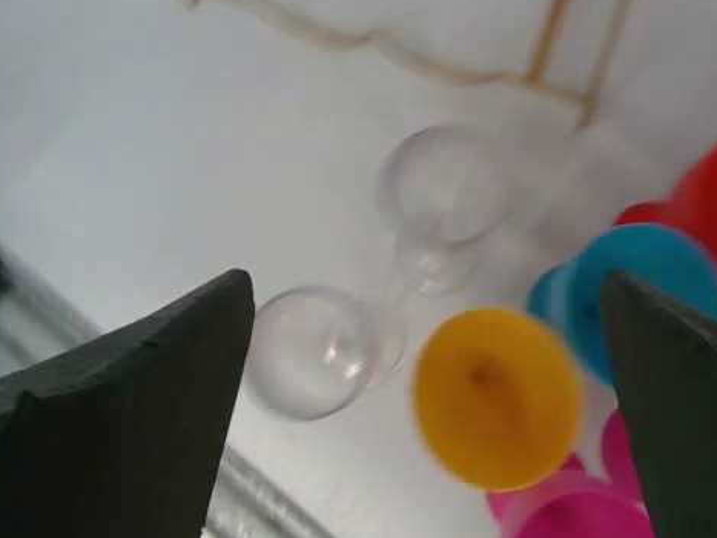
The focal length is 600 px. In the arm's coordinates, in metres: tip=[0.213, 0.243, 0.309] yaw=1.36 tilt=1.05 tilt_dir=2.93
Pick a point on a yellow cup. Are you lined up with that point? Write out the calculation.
Yellow cup: pixel (498, 381)
Spot straight below the gripper: (429, 298)
Error right in the image: about 0.038 m
Error up in the image: about -0.048 m
Image right, in the arm's axes = (cos(yaw), sin(yaw)) = (cos(1.36), sin(1.36)) = (0.209, 0.978)
Image up, in the arm's axes = (-sin(yaw), cos(yaw)) = (-0.978, 0.209)
Move = error right * image right + error up * image up = 0.038 * (0.209, 0.978) + (-0.048) * (-0.978, 0.209) = (0.055, 0.027) m
New position = tip + move = (0.213, 0.243) + (0.055, 0.027) = (0.268, 0.270) m
Length of the move = sqrt(0.055^2 + 0.027^2) = 0.061 m
Lined up (within 0.02 m)? 0.061 >= 0.02, so no
